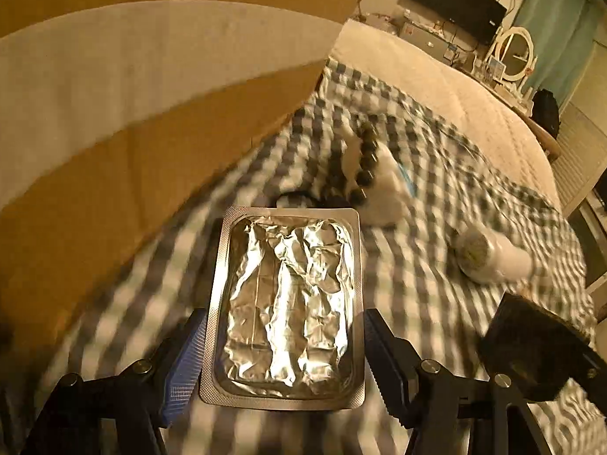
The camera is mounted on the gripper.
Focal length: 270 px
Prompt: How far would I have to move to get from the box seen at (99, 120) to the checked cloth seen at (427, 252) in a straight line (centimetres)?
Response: I get 20.1 cm.

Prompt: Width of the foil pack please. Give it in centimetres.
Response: Close to 6.6 cm.

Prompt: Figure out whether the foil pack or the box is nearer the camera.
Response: The box is closest.

